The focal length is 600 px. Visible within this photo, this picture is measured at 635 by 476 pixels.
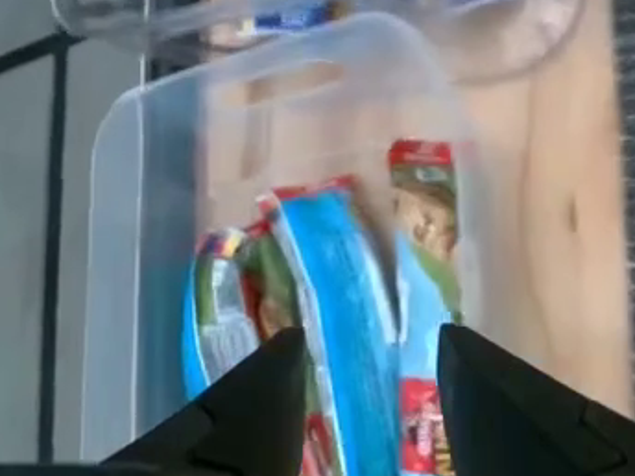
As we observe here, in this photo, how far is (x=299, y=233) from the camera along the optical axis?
0.23m

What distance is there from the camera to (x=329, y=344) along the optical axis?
0.22 m

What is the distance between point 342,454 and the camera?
0.670 ft

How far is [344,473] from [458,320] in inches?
2.58

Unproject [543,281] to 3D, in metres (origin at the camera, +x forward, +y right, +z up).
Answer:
(0.209, 0.079, -0.015)

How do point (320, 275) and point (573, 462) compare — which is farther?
point (320, 275)

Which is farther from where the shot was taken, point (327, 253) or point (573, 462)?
point (327, 253)

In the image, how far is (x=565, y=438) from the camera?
2.52 inches

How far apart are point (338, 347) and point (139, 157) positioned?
110 mm

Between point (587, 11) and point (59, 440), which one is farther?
point (59, 440)

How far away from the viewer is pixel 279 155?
0.909ft

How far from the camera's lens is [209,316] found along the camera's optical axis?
0.748 feet

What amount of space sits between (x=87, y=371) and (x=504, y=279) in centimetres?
15.7

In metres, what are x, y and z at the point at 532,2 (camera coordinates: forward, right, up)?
(0.222, 0.080, 0.087)

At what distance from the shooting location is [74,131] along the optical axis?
1.82 metres

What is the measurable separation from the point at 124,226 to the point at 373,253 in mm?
98

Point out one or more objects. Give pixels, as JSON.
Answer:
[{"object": "clear bin", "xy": [126, 117]}]

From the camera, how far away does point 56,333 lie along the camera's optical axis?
1761 millimetres
